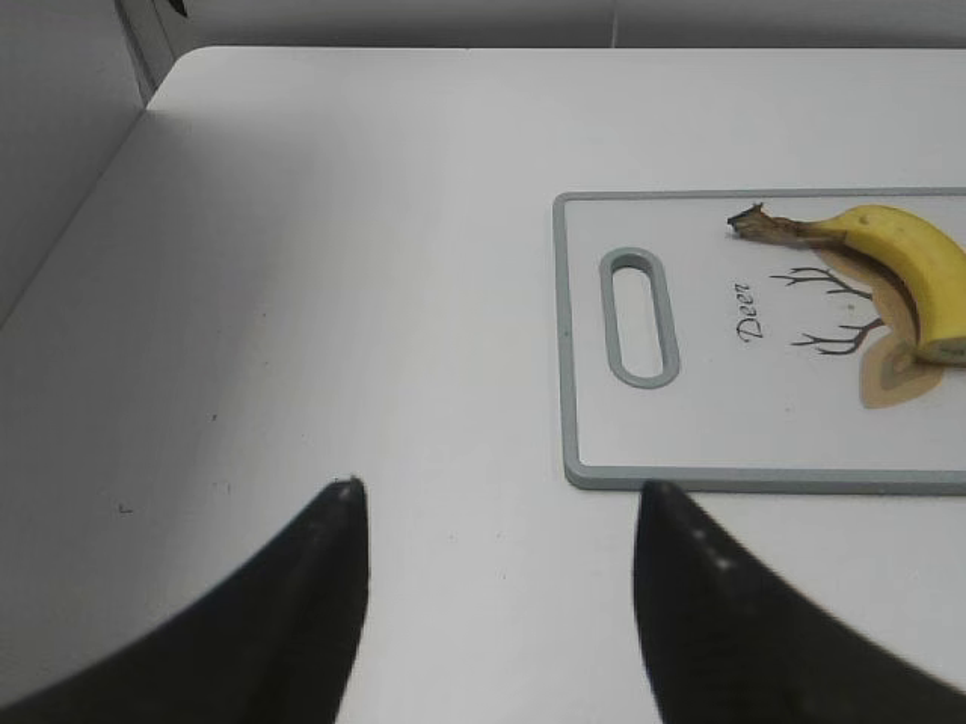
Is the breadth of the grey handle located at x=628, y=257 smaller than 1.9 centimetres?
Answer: Nope
